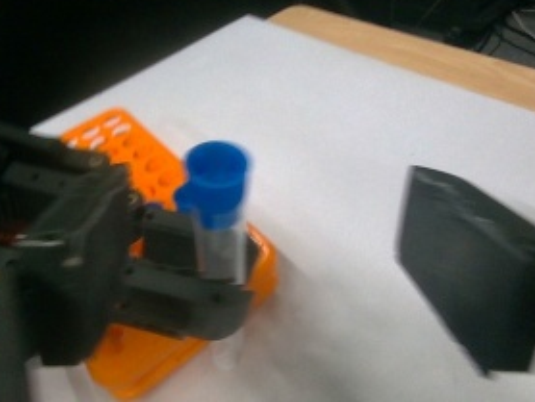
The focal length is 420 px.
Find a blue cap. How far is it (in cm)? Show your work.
Position in the image: (208, 195)
Edges: (188, 179), (244, 192)
Apparent span = √((244 − 188)² + (192 − 179)²) = 57 px
Actual span ≈ 2.9 cm
Depth = focal length × actual span ÷ apparent span = 420 × 2.9 ÷ 57 = 21.4 cm
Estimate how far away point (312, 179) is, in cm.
35.7
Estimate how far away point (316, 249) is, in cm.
30.6
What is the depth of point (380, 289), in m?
0.274
